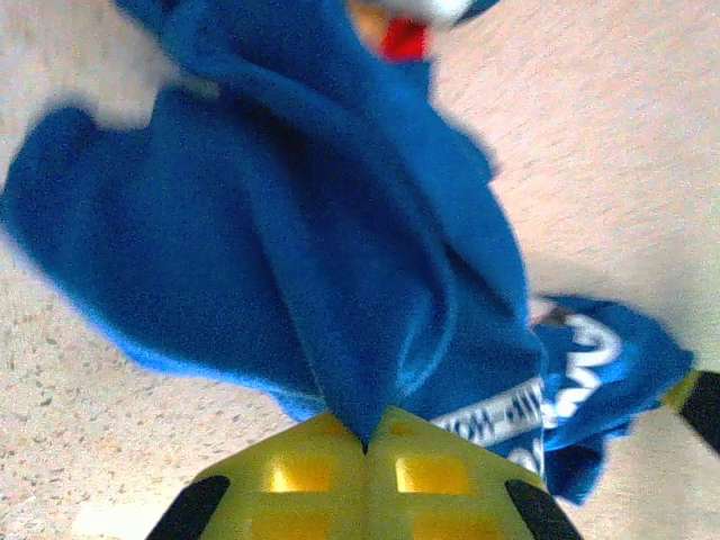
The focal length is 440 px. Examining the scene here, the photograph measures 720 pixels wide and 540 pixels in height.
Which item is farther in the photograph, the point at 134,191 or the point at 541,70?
the point at 541,70

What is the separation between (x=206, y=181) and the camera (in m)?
0.15

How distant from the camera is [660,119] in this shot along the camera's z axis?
339 millimetres

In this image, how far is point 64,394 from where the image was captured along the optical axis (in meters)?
0.18

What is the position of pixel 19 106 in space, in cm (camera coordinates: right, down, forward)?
(-13.4, -6.4, 17.0)

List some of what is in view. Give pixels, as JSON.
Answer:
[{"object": "royal blue t-shirt", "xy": [339, 249]}]

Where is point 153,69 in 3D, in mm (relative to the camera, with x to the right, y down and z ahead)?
(-90, -87, 189)

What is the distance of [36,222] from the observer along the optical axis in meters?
0.14

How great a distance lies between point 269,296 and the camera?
0.13 m

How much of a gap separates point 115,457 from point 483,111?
0.876 ft

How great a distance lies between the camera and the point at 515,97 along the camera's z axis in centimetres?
27.6

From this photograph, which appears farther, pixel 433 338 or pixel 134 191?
pixel 134 191

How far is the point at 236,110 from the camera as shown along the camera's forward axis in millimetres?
162

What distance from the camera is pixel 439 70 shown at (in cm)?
25.1

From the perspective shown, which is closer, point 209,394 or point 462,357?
point 462,357

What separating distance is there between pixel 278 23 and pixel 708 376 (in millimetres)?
345

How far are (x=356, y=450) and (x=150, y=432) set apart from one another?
0.17 meters

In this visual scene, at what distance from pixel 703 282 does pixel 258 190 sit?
41.0cm
